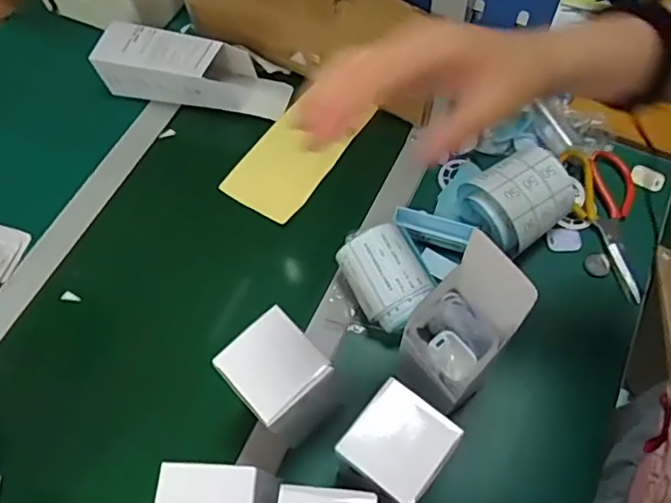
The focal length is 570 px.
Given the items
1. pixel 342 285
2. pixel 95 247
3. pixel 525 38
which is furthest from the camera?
pixel 95 247

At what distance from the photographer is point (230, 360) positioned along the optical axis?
46.7 centimetres

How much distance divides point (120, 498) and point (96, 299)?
24.9cm

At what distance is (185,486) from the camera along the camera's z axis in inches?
16.84

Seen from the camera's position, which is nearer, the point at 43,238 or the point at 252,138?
the point at 43,238

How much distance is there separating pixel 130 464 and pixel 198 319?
0.198m

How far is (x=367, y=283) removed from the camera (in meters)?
0.598

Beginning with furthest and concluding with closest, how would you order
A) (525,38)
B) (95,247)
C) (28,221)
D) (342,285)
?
(28,221) > (95,247) > (342,285) > (525,38)

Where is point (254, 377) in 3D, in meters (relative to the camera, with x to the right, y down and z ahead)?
(-0.065, 0.101, 0.461)

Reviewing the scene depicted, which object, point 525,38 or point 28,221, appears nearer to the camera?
point 525,38

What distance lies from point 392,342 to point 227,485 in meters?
0.261

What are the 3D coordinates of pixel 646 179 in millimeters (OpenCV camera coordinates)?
(390, -90, 700)

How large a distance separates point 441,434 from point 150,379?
45.8 centimetres

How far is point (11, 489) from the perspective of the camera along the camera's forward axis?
0.658 meters

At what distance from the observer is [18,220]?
861mm

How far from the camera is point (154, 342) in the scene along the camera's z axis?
2.514ft

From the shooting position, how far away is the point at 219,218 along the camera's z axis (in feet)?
2.567

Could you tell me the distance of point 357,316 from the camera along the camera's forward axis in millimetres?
646

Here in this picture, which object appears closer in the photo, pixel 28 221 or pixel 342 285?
pixel 342 285

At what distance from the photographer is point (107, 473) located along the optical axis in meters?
0.719

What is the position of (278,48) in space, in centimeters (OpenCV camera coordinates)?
(-7.6, -27.3, 77.2)

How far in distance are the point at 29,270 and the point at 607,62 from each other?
0.666 meters

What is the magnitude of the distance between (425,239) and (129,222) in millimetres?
385
